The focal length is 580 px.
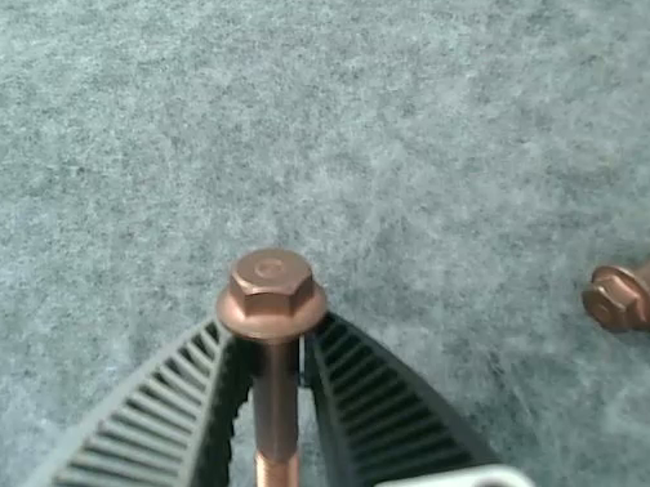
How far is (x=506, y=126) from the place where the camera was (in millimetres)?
184

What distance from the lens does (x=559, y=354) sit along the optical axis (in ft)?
0.506

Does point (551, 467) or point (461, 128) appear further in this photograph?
point (461, 128)

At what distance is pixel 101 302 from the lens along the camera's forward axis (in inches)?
6.72

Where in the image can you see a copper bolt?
(275, 396)

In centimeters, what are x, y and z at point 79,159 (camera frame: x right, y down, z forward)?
(-8.0, -2.8, 19.1)

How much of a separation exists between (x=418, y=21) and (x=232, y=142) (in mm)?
78

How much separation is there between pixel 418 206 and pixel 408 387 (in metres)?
0.087

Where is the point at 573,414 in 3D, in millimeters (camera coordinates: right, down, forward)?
(63, 43, 148)

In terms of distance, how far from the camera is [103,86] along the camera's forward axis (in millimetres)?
202

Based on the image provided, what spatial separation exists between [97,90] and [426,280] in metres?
0.130

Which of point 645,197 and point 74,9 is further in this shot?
point 74,9

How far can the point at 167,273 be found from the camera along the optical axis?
172 millimetres

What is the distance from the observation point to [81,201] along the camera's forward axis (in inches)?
7.27

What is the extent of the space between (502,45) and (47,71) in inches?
6.25

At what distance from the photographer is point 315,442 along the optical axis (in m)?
0.150

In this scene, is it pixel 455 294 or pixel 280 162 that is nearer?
pixel 455 294

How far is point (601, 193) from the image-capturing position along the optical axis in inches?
6.77
